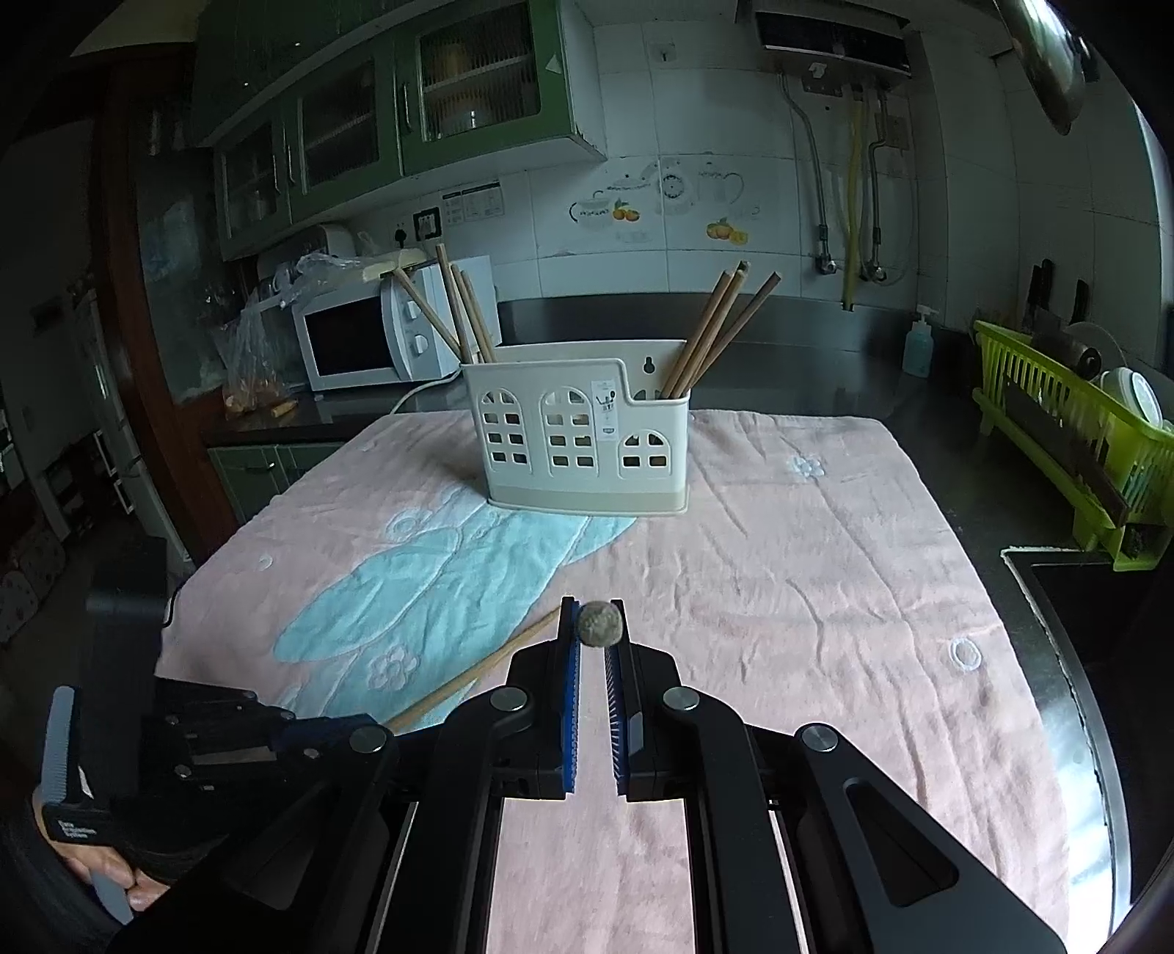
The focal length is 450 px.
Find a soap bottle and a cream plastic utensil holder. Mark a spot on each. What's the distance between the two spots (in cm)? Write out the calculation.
Soap bottle: pixel (919, 343), depth ≈ 74.9 cm
Cream plastic utensil holder: pixel (577, 432), depth ≈ 37.7 cm
Offset in the image plane ≈ 79.4 cm
Depth offset = 74.9 − 37.7 = 37.2 cm
Straight-line distance = √(offset in the image plane² + depth offset²) = √(79.4² + 37.2²) = 87.7 cm
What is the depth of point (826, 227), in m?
0.818
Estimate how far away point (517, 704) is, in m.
0.077
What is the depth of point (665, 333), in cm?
107.1
